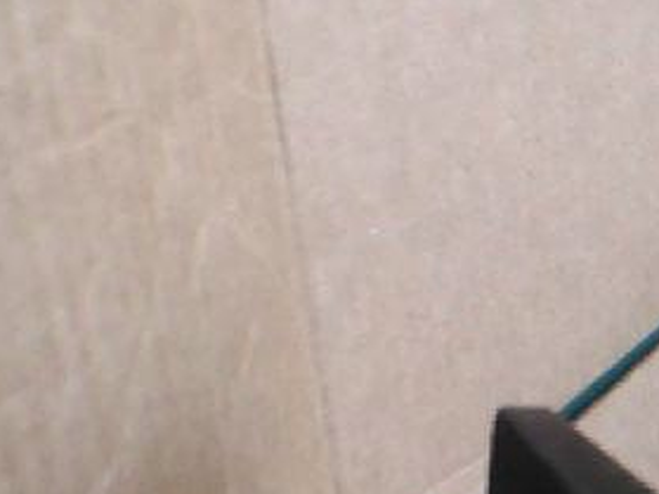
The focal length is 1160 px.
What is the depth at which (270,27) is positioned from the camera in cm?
15.3

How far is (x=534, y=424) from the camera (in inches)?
4.53

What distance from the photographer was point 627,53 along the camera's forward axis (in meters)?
0.23

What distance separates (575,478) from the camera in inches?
4.04

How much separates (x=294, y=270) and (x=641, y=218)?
0.10 m

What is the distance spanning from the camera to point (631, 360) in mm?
244

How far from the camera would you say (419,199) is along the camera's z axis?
0.18 meters

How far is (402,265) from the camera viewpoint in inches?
7.18

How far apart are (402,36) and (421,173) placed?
2.2 centimetres

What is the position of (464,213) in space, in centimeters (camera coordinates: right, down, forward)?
(2.2, -0.5, 19.3)

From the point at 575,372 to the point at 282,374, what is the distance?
0.08 m

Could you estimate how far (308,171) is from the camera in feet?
0.53

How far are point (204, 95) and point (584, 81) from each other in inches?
3.74

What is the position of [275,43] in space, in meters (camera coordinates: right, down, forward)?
(-0.007, -0.027, 0.154)

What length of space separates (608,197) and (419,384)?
0.202 ft

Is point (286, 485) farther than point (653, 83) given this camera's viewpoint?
No

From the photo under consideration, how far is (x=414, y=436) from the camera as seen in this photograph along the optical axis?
19.1cm

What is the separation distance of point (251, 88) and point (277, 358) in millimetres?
38

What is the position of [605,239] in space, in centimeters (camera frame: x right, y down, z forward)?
(5.2, -0.2, 22.9)
